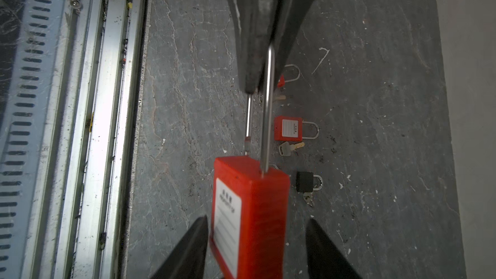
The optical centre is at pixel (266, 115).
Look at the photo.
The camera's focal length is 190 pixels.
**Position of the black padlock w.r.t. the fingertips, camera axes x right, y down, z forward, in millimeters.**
(86, 46, 237)

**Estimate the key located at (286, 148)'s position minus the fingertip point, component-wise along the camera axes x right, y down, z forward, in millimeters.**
(53, -2, 241)

